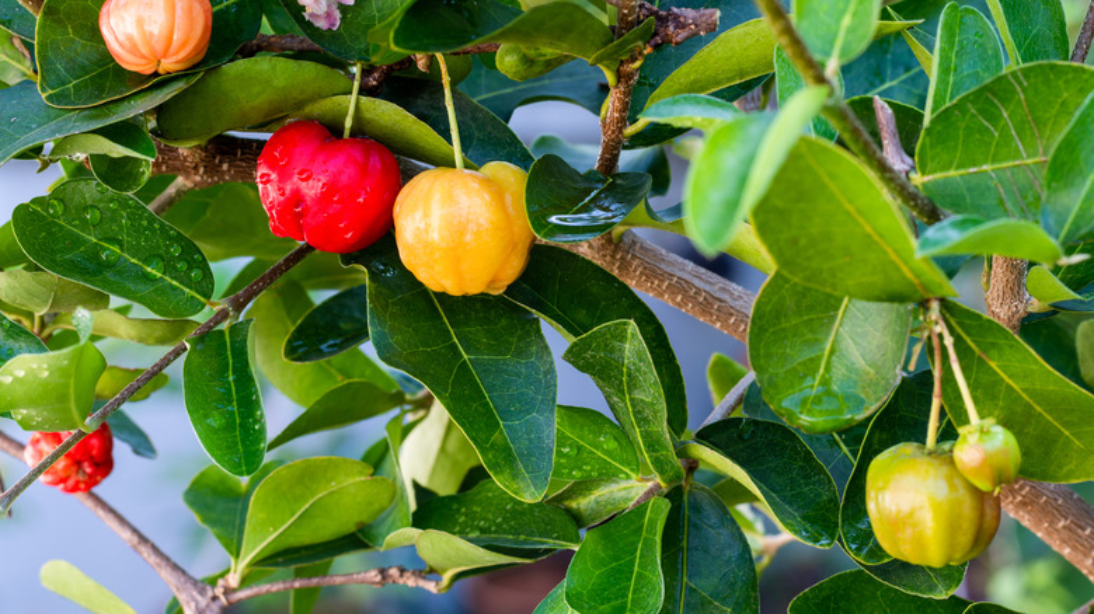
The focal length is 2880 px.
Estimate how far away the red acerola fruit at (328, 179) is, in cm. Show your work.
Edges: (256, 185), (402, 185)
True span ≈ 2.2 cm
Span in the image = 402 - 256 = 146 px
Depth = focal length * true span / span in the image = 2880 * 2.2 / 146 = 43.4 cm
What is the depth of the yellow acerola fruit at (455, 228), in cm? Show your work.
Edges: (393, 233), (534, 233)
True span ≈ 2.1 cm
Span in the image = 534 - 393 = 141 px
Depth = focal length * true span / span in the image = 2880 * 2.1 / 141 = 42.9 cm
